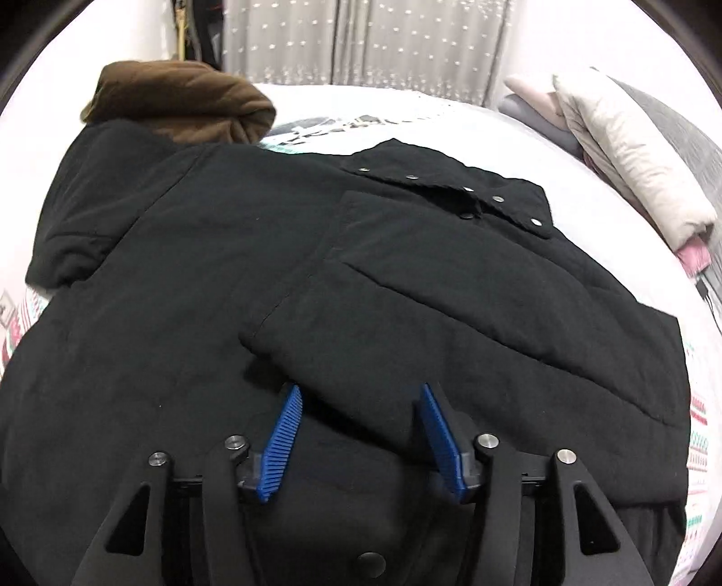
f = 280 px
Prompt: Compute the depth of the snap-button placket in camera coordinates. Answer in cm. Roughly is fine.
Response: 24 cm

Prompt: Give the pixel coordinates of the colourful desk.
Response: I don't see the colourful desk anywhere in the frame.

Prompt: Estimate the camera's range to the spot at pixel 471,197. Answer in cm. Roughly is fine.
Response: 22 cm

